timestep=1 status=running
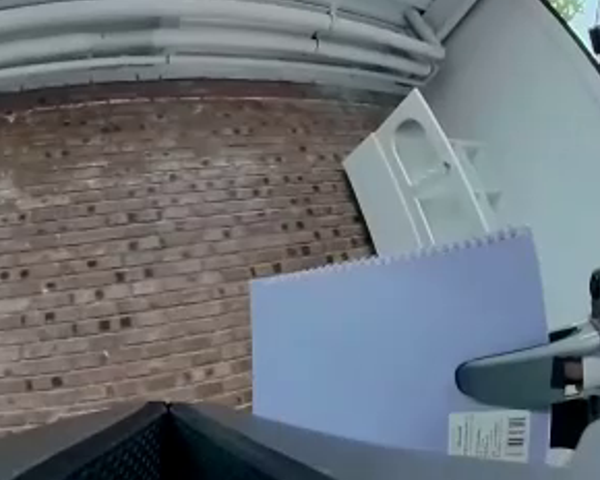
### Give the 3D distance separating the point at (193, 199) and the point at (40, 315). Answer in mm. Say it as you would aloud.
Seven hundred seventy-one millimetres

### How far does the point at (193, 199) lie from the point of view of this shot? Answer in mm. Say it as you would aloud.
One thousand two hundred fifty-five millimetres

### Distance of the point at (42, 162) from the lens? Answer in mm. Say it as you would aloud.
Nine hundred sixty-nine millimetres

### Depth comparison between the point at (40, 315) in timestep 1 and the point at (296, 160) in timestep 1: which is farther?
The point at (296, 160) in timestep 1

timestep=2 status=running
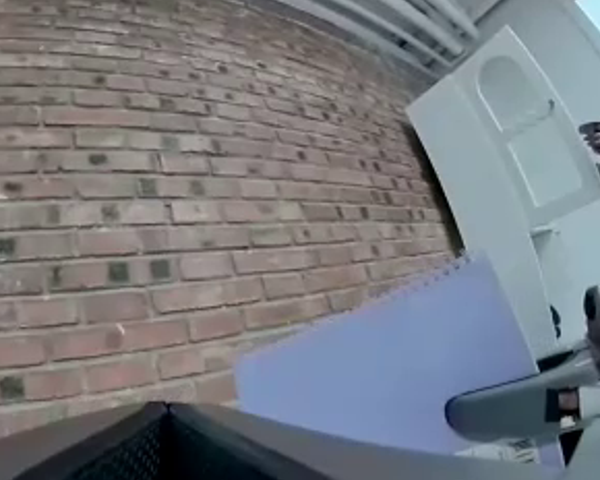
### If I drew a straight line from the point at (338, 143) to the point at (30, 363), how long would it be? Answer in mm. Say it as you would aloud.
One thousand twenty-one millimetres

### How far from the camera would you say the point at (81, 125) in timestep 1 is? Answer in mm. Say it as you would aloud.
One thousand one hundred seven millimetres

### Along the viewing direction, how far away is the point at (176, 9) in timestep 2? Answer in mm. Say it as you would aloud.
Eight hundred forty-two millimetres

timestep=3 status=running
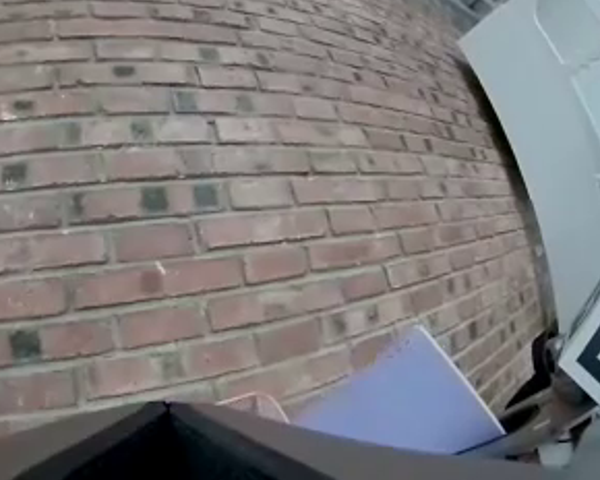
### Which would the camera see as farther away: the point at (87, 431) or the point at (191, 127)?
The point at (191, 127)

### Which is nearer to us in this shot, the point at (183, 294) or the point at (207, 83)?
The point at (183, 294)

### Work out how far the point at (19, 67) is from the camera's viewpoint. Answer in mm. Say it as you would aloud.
Three hundred twenty-one millimetres

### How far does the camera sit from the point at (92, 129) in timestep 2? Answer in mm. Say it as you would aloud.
Five hundred twenty-three millimetres

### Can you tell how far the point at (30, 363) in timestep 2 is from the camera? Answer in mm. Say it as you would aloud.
Three hundred thirty-one millimetres

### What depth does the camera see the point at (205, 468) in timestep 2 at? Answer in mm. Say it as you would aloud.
Seventy-eight millimetres

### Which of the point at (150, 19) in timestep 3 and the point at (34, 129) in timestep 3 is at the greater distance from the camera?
The point at (150, 19) in timestep 3

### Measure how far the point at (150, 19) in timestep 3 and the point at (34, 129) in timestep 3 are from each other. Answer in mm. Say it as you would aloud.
Three hundred thirty millimetres

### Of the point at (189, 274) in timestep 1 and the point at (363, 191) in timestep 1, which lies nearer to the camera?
The point at (189, 274) in timestep 1

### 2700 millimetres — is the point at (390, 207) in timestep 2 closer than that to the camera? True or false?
True

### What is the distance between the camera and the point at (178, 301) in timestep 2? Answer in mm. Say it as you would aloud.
Five hundred thirty-two millimetres

